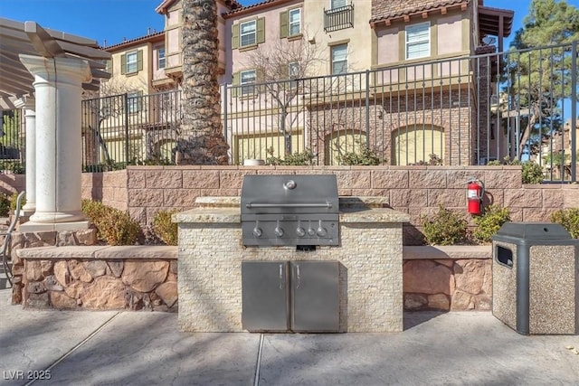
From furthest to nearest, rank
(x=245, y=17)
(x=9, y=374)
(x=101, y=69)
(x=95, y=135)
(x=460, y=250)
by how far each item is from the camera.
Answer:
(x=245, y=17)
(x=95, y=135)
(x=101, y=69)
(x=460, y=250)
(x=9, y=374)

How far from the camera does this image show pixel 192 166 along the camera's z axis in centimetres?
510

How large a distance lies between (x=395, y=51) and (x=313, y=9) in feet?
16.2

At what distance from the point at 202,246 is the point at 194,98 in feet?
10.1

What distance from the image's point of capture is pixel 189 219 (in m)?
3.46

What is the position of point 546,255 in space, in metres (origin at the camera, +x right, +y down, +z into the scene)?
(2.52, 0.61, 3.38)

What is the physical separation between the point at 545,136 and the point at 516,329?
16281mm

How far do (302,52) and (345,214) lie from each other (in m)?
14.8

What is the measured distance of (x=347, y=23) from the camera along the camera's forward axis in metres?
15.7

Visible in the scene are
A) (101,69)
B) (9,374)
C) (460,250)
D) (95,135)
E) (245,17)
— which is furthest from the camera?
(245,17)

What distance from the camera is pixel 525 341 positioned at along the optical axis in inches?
131

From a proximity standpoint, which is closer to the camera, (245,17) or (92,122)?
(92,122)

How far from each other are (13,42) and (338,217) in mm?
5939

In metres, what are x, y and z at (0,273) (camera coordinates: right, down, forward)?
(-4.37, 1.22, 5.23)

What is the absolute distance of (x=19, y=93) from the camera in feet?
24.5

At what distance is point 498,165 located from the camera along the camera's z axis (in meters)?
4.82

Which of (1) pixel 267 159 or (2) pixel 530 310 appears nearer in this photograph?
(2) pixel 530 310

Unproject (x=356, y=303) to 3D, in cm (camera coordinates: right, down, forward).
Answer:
(68, 111, 349)

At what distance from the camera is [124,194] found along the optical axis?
5.32 metres

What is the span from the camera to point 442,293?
4102 millimetres

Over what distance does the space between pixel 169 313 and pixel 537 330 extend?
3924mm

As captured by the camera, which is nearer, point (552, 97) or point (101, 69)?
point (552, 97)

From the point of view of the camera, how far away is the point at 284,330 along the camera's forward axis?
347cm
